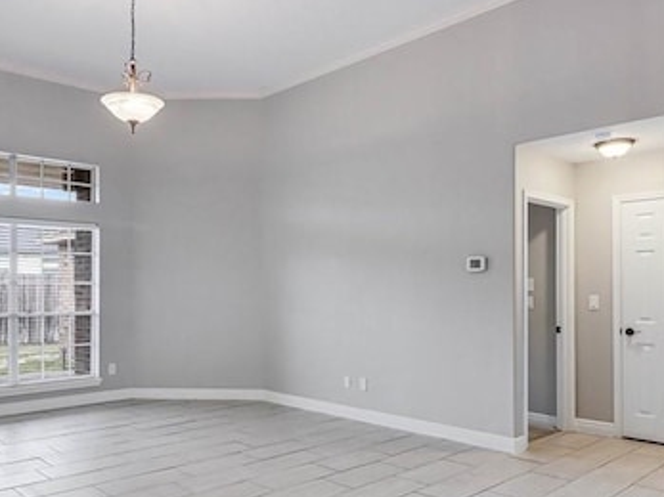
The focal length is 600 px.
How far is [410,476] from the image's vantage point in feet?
14.0

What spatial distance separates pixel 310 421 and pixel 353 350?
0.85m

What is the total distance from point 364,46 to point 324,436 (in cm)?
379

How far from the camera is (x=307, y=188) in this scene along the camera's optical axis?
6.86 m

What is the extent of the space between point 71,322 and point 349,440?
3717mm

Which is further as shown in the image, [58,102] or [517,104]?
[58,102]

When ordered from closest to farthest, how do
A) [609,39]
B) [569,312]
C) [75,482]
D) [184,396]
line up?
1. [75,482]
2. [609,39]
3. [569,312]
4. [184,396]

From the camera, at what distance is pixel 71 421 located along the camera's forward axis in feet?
19.3

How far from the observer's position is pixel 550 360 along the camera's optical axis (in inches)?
242

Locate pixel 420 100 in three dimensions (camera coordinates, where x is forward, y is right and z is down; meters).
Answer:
(5.81, 0.80, -1.35)

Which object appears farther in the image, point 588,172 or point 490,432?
point 588,172

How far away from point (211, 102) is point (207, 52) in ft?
4.32

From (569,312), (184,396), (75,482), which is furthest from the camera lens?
(184,396)

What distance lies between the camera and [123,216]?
7.24 meters

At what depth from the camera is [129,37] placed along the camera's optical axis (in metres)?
5.80

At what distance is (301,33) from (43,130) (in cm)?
313

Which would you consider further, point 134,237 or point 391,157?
point 134,237

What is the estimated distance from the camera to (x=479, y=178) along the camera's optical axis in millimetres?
5332

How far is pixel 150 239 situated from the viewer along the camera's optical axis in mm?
7316

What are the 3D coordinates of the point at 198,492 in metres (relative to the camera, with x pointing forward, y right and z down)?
(3.82, -0.90, 1.63)

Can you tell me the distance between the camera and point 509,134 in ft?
16.9

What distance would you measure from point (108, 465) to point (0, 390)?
101 inches

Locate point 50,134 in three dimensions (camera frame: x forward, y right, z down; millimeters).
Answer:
(6734, -3181, -1270)
